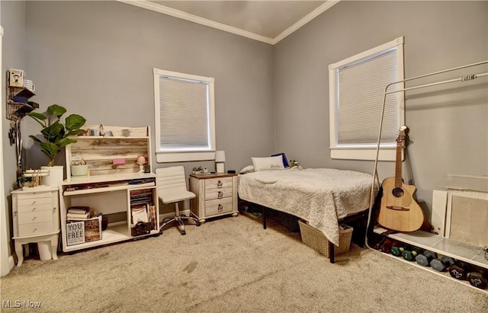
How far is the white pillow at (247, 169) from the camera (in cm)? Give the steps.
Endpoints: (239, 171), (254, 168)
Physical size ≈ 25.5 cm
Size in pixels = √((254 − 239)² + (171 − 168)²) = 15 px
Focal length ≈ 220 px
Distance = focal length × physical size / size in pixels = 220 × 25.5 / 15 = 374.0 cm
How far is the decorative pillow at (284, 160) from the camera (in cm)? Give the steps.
Endpoints: (272, 154), (288, 167)
Physical size ≈ 37.0 cm
Size in pixels = √((288 − 272)² + (167 − 154)²) = 21 px
Distance = focal length × physical size / size in pixels = 220 × 37.0 / 21 = 387.6 cm
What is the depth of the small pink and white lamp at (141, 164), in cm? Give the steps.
Endpoints: (142, 155), (139, 172)
Physical size ≈ 23.8 cm
Size in pixels = √((142 − 139)² + (172 − 155)²) = 17 px
Distance = focal length × physical size / size in pixels = 220 × 23.8 / 17 = 308.0 cm
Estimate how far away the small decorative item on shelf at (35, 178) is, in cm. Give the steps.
Endpoints: (18, 177), (48, 175)
Physical size ≈ 29.5 cm
Size in pixels = √((48 − 18)² + (177 − 175)²) = 30 px
Distance = focal length × physical size / size in pixels = 220 × 29.5 / 30 = 216.3 cm
